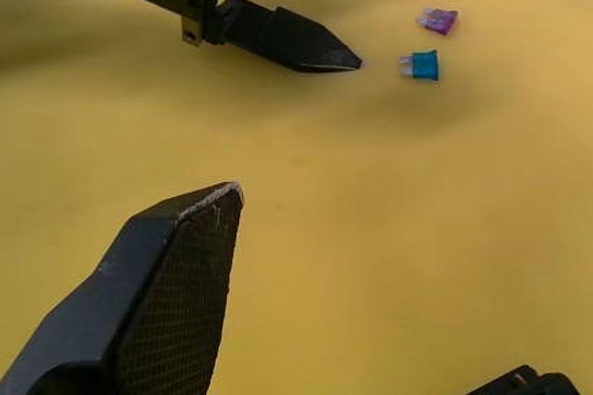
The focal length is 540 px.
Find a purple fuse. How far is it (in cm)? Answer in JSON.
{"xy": [437, 21], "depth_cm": 27.2}
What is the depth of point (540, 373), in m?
0.15
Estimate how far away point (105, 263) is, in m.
0.07
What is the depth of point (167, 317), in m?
0.07
